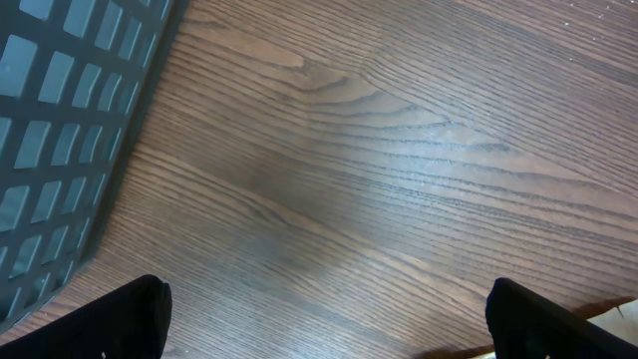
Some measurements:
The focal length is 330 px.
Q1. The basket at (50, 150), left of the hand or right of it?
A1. Left

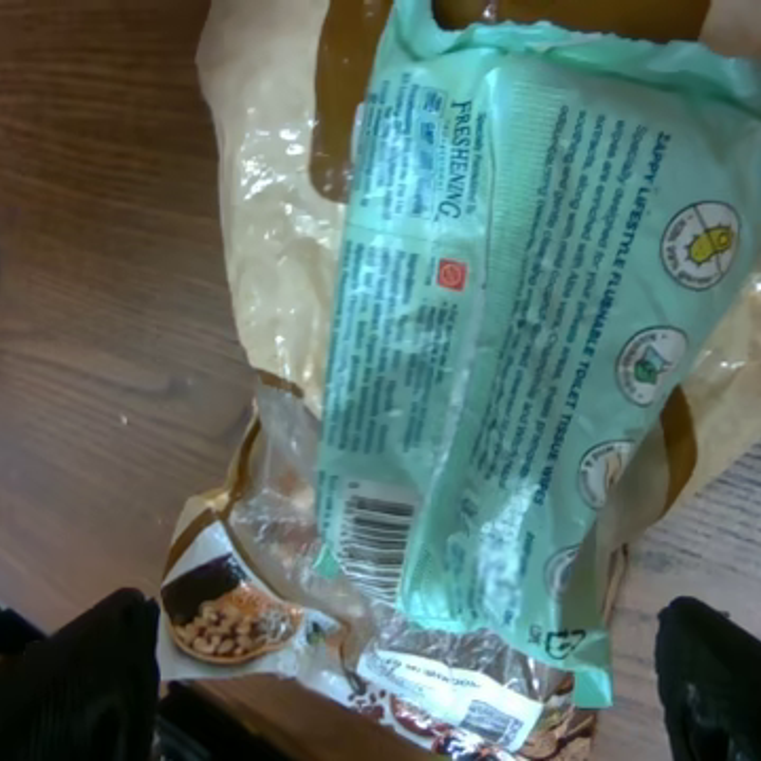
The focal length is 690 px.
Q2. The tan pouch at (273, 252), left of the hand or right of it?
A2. Left

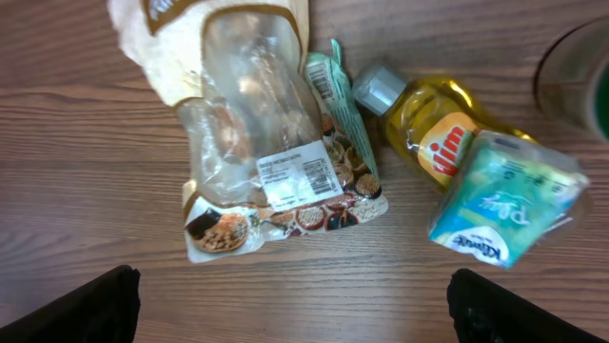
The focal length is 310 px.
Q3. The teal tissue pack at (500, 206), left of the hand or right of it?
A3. Right

